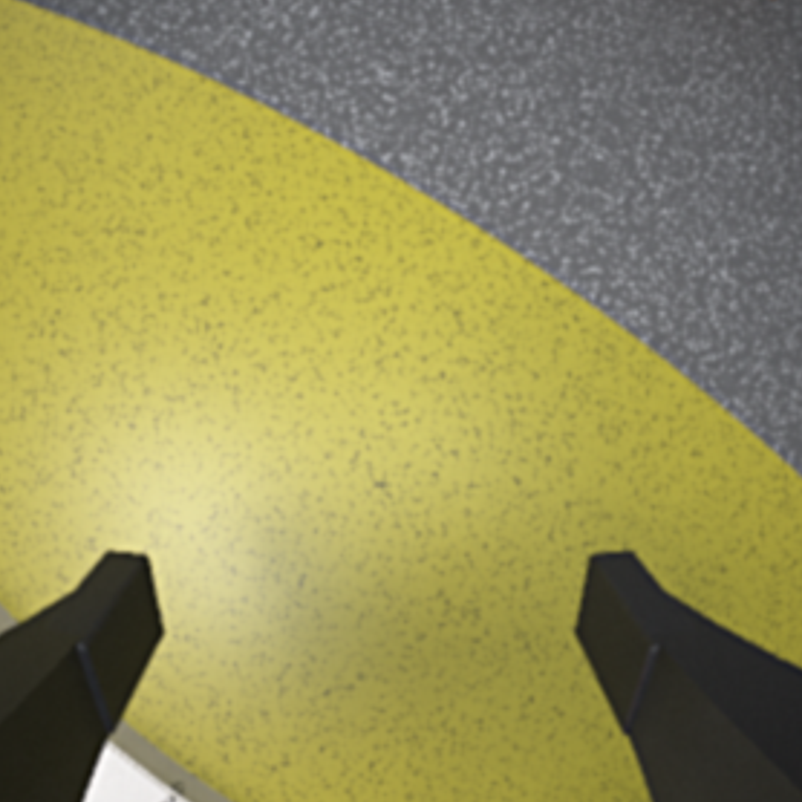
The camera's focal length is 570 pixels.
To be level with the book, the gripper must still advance 9 mm.
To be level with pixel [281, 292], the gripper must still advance 80 mm.
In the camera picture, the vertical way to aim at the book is down.
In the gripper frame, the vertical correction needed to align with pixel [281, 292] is 52 mm up.
